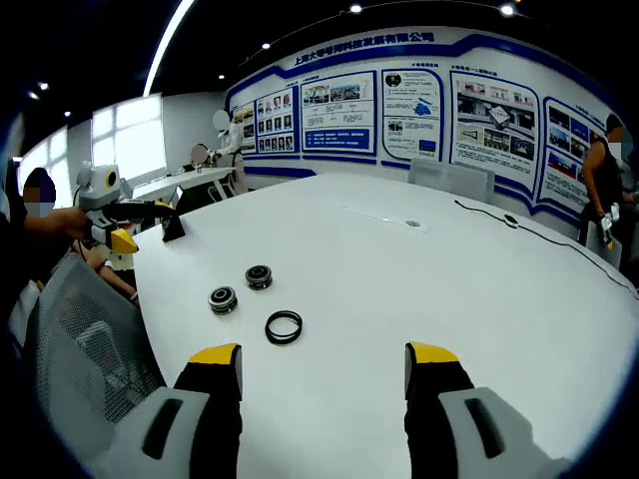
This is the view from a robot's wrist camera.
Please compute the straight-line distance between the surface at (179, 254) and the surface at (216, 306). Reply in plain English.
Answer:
Around 0.247 metres, point to point.
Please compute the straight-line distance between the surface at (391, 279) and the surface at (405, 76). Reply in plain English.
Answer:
Around 2.330 metres, point to point.
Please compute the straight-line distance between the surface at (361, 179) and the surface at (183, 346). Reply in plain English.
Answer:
Around 1.106 metres, point to point.
